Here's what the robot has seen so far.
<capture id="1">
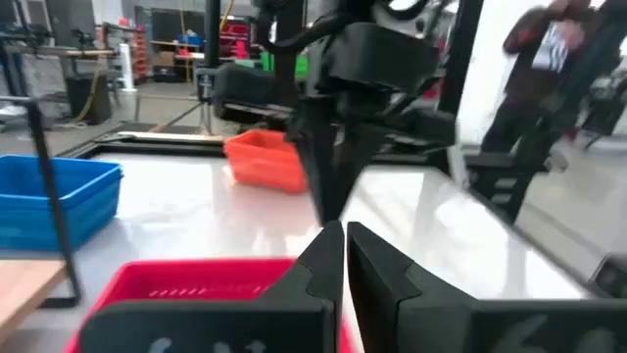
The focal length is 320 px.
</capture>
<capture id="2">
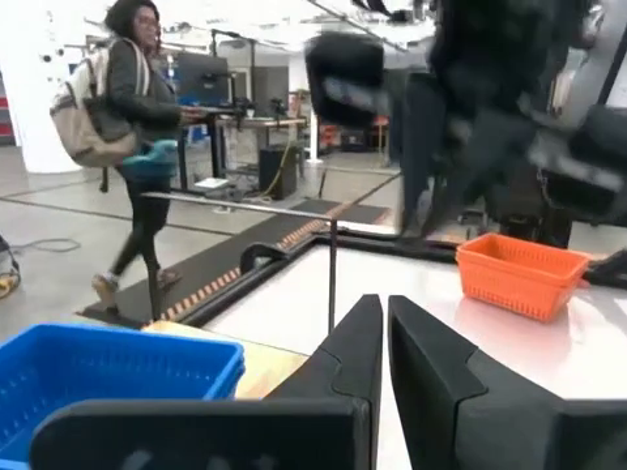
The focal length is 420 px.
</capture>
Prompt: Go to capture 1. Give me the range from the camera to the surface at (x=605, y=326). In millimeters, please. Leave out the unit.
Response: 35

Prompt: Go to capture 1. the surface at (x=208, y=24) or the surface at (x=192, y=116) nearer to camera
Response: surface at (x=208, y=24)

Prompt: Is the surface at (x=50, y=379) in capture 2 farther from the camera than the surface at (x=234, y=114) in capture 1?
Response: yes

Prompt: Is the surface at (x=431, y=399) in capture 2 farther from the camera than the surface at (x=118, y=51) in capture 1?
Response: no

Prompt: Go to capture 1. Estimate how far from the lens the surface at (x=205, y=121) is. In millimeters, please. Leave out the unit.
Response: 1212

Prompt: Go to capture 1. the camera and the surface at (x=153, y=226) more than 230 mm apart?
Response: yes

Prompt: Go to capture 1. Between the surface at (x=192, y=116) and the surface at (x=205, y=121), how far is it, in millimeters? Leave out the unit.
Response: 2529

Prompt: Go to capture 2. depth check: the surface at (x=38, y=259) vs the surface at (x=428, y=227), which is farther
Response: surface at (x=38, y=259)

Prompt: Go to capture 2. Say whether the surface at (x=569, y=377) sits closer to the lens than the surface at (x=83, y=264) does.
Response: yes

